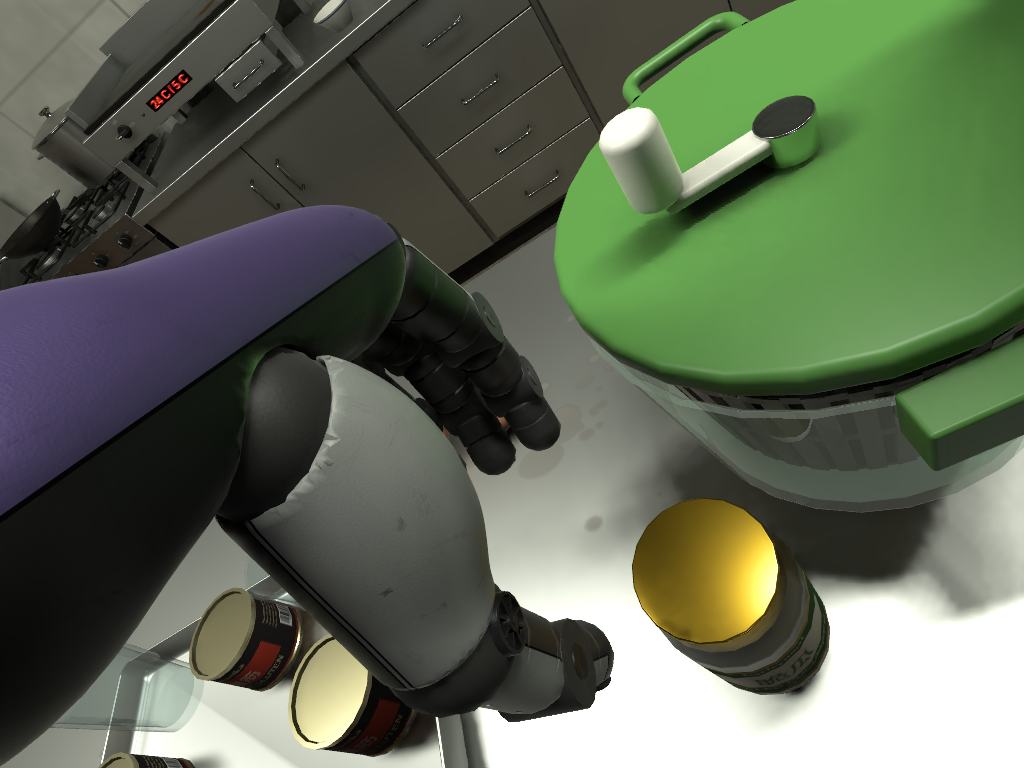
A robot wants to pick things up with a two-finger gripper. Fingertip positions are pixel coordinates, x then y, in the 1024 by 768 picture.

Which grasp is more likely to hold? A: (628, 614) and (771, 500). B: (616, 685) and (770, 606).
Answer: A

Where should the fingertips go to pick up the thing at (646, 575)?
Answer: [[655, 656], [793, 523]]

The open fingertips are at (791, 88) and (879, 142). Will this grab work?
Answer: No

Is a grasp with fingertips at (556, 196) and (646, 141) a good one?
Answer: No

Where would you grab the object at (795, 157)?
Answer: [[712, 141], [782, 203]]

